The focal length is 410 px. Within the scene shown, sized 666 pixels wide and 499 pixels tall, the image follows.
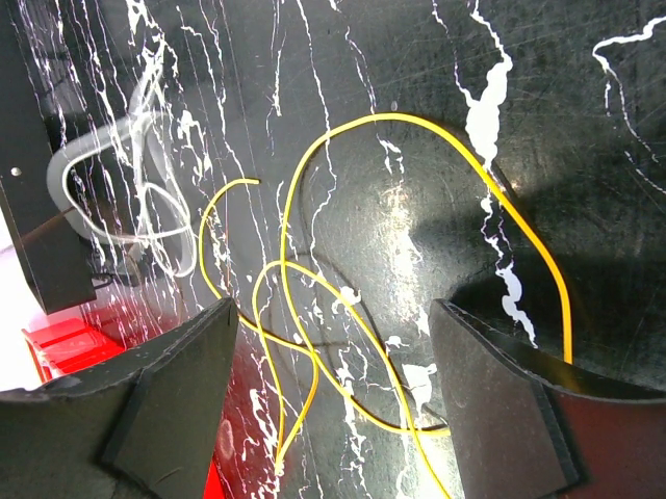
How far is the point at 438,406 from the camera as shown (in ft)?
0.550

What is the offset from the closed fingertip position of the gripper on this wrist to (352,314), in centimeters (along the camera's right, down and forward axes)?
(0.9, 0.8, 3.7)

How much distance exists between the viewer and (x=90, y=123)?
375 millimetres

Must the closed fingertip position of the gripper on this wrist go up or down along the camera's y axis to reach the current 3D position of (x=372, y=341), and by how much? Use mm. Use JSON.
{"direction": "down", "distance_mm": 20}

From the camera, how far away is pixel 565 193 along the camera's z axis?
112 millimetres

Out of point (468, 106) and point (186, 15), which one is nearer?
point (468, 106)

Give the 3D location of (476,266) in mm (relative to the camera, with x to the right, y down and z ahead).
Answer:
(47, 4, 137)

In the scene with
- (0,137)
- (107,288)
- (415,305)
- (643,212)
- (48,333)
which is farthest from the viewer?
(48,333)

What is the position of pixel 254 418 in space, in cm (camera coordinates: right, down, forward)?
(-6.1, 12.2, 30.0)

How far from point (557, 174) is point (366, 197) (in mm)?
71

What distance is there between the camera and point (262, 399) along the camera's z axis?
0.282 metres

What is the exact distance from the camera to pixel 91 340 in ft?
1.862

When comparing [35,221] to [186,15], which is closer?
[186,15]

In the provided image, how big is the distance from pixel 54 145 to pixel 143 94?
0.292 meters

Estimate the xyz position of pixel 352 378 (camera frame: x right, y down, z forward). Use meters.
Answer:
(0.008, 0.062, 0.203)

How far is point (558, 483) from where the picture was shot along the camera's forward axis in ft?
0.220

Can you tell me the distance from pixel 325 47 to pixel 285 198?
0.234 feet

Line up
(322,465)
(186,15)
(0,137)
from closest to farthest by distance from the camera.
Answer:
(186,15) < (322,465) < (0,137)

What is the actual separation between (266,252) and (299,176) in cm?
5.5

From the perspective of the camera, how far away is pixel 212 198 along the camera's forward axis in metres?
0.251

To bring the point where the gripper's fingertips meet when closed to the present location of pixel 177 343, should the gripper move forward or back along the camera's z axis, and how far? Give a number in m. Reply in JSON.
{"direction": "back", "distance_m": 0.050}

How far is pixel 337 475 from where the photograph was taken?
240 millimetres

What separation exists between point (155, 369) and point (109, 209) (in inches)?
14.97

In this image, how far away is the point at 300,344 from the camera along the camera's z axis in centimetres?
22.8

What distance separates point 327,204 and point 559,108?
0.323 ft

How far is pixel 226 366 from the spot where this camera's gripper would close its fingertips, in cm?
4.2

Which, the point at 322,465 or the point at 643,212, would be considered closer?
the point at 643,212
